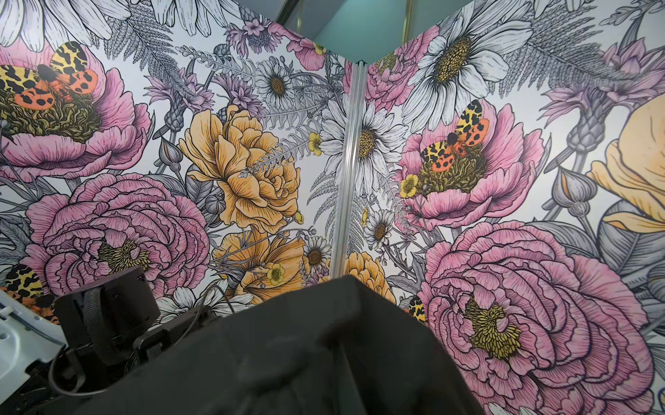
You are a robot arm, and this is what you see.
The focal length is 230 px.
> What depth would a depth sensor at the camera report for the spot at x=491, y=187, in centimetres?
44.6
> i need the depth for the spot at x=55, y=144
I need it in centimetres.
45.4
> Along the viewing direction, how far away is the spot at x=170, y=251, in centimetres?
56.4
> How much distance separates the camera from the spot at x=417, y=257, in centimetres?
56.4
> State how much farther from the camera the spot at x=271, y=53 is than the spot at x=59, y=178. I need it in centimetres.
18.1
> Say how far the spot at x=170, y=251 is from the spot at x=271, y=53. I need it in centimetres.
55.2
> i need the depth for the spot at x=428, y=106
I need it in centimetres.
57.5
